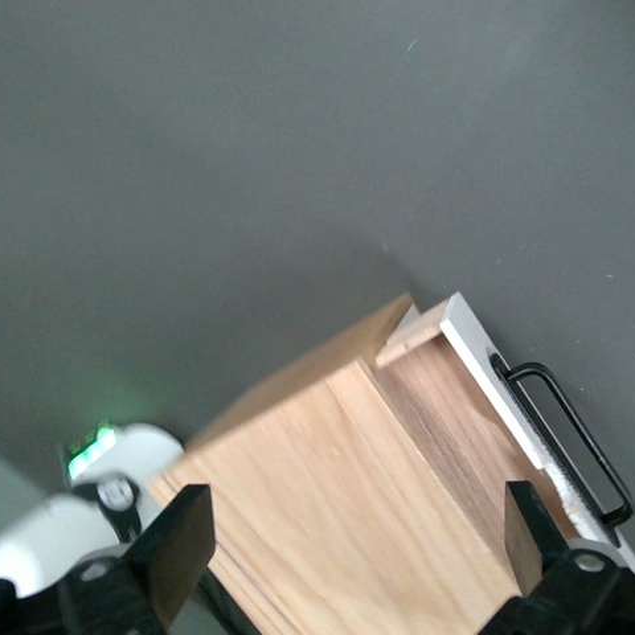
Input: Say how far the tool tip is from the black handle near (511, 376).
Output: 27.1 cm from the fingertips.
